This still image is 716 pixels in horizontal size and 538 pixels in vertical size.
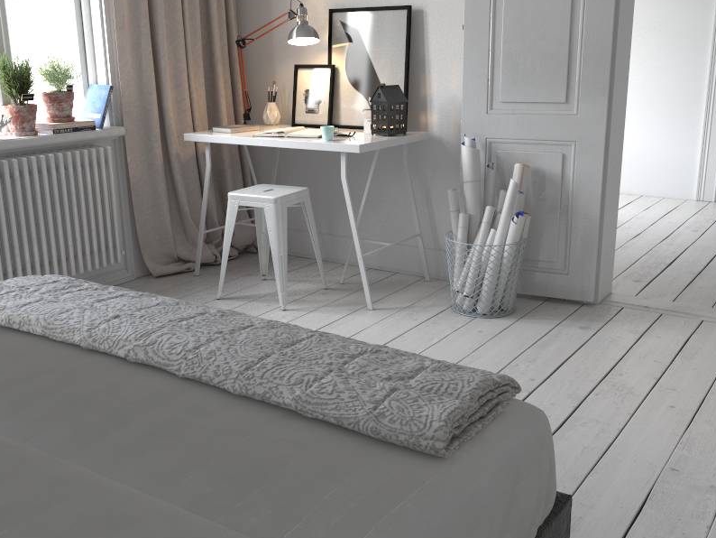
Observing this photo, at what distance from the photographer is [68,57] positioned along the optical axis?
397 cm

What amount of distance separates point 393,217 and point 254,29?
1.36 meters

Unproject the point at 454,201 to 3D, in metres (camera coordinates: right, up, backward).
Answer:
(0.46, 0.32, -3.76)

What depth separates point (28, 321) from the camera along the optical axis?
1850 mm

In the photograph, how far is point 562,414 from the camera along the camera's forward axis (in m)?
2.69

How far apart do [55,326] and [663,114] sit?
566 cm

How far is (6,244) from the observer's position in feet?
11.6

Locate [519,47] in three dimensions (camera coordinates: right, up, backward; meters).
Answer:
(0.73, 1.00, -3.63)

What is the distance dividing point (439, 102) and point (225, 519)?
319cm

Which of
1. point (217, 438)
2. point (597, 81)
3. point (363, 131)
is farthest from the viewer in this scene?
point (363, 131)

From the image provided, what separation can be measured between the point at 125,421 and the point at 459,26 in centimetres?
300

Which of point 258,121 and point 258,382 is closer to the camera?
point 258,382

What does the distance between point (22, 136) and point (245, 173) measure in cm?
139

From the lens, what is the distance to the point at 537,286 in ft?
12.7

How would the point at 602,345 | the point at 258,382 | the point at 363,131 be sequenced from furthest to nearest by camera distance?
the point at 363,131 > the point at 602,345 > the point at 258,382

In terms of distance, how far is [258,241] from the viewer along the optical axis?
13.7 ft

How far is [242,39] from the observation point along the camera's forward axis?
14.4 ft

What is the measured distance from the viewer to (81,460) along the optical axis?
1305 millimetres

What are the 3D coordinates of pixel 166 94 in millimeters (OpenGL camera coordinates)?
(-996, 907, -4154)

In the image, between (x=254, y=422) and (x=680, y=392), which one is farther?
(x=680, y=392)

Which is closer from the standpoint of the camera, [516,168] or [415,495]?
[415,495]

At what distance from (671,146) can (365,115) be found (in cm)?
326

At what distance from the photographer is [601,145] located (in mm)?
3590
